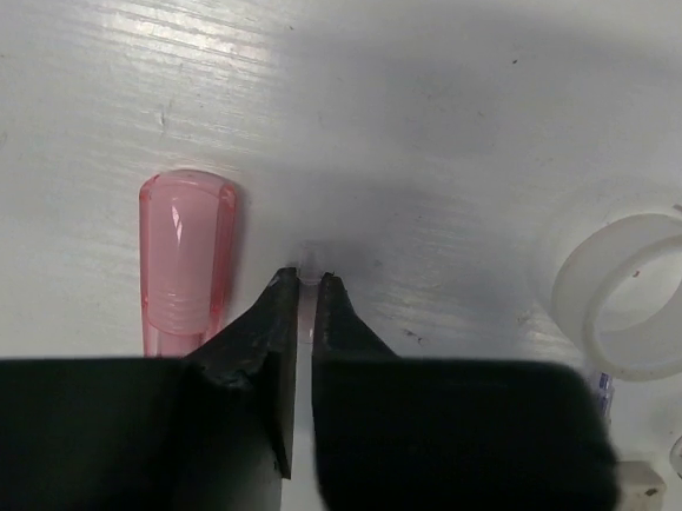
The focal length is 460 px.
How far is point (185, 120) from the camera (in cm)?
13.4
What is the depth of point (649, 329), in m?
0.157
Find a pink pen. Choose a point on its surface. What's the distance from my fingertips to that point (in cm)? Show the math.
Where the fingertips would meet: pixel (309, 284), depth: about 14.9 cm
Pink pen: pixel (189, 205), depth: about 13.0 cm
Forward = object depth - fingertip depth = 13.0 - 14.9 = -1.9 cm
Right of the fingertips: about -3.3 cm
Down from the fingertips: about -2.4 cm
Total distance = sqrt(forward^2 + right^2 + down^2) = sqrt((-1.9)^2 + (-3.3)^2 + (-2.4)^2) = 4.5 cm
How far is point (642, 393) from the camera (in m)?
0.169
